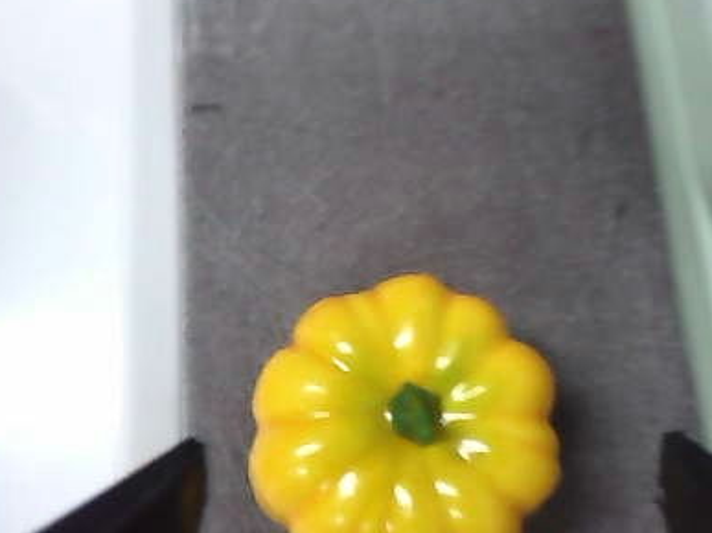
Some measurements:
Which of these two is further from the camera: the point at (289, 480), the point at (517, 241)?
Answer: point at (517, 241)
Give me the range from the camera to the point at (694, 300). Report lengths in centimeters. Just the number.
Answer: 21.1
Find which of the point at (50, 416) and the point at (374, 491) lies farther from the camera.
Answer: point at (50, 416)
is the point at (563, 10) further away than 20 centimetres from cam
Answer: Yes
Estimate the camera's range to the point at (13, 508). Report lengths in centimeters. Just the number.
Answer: 25.3
